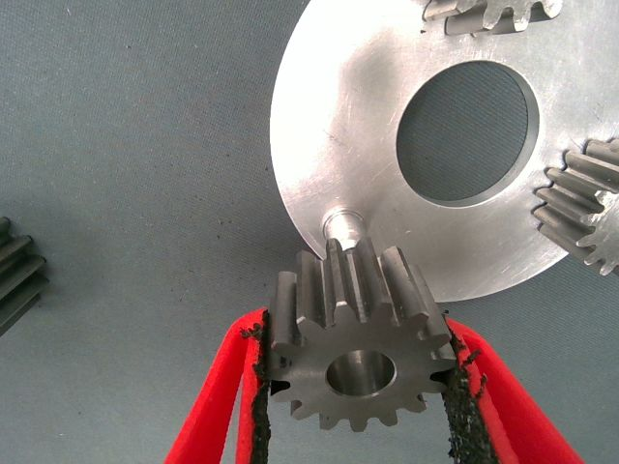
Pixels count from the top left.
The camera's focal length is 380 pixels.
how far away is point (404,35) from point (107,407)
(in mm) 213
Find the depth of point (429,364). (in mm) 81
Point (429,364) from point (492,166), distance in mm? 94
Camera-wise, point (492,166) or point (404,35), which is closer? point (404,35)
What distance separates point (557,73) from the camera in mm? 126
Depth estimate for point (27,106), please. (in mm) 127
